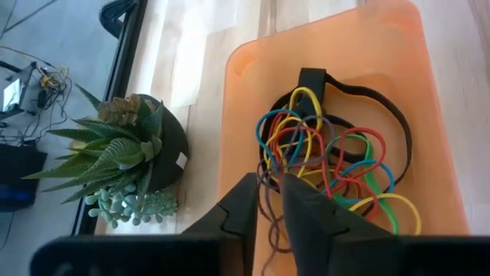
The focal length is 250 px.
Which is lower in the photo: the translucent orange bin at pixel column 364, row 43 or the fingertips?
The fingertips are lower in the photo.

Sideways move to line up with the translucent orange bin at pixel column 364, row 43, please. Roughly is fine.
Something like 7 centimetres right.

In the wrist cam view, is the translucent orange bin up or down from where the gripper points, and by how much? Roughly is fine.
Move 6 centimetres up.

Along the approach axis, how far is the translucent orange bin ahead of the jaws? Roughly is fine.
Looks like 9 centimetres.

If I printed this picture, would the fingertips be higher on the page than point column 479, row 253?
Yes.

